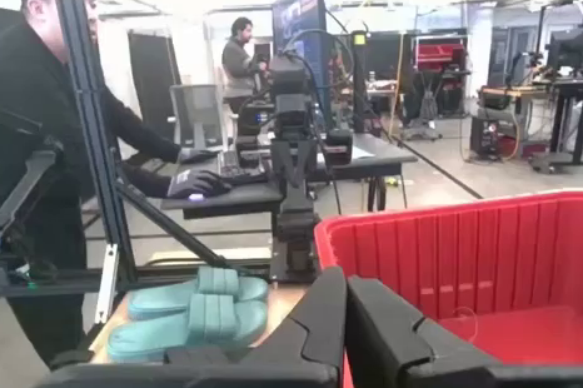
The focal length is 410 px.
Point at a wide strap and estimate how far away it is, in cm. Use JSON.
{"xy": [212, 309], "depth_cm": 66.7}
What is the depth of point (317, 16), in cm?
100.5
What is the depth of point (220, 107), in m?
3.61
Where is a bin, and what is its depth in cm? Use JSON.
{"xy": [554, 273], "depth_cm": 65.8}
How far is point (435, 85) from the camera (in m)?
5.59
